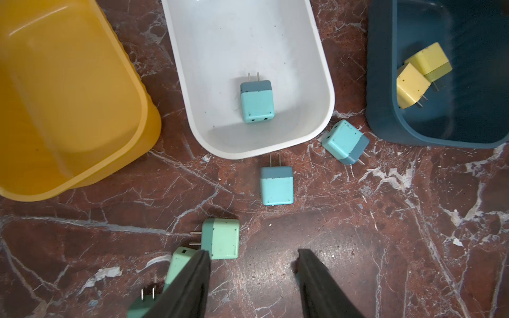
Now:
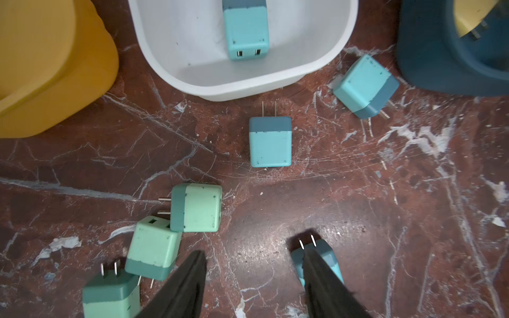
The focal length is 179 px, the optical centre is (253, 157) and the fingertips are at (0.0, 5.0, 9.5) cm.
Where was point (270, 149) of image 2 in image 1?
[277, 191]
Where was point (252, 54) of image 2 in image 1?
[261, 120]
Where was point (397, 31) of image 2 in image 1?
[366, 100]
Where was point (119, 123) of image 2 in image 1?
[158, 171]
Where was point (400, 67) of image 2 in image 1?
[370, 125]
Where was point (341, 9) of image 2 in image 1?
[324, 95]
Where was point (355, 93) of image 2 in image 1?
[338, 147]
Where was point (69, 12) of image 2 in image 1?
[144, 106]
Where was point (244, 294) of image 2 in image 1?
[258, 313]
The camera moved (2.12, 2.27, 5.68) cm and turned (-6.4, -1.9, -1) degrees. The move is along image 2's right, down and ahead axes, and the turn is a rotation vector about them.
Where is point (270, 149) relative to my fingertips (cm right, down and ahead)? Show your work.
In image 1: (277, 191)
Lens distortion: small, but non-square pixels can throw off triangulation
Depth by eye ~ 17.1 cm
Right of the camera = (x - centre x) * depth / focal length = (270 - 253) * 17.1 / 179 = 1.6 cm
Down from the camera = (y - centre y) * depth / focal length = (149 - 157) * 17.1 / 179 = -0.8 cm
From the fingertips = (right, down, depth) - fingertips = (1.6, -0.8, 17.1) - (0.0, 5.0, 9.5) = (1.6, -5.8, 7.6) cm
Would the fingertips close on that exact spot? no
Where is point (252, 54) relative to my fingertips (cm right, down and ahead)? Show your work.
In image 1: (261, 120)
Lens distortion: small, but non-square pixels can throw off triangulation
Depth by eye ~ 18.0 cm
Right of the camera ~ -0.1 cm
Down from the camera ~ -9.8 cm
From the fingertips = (right, down, depth) - fingertips = (-0.1, -9.8, 18.0) - (0.0, 5.0, 9.5) = (-0.1, -14.8, 8.5) cm
Would the fingertips close on that exact spot? no
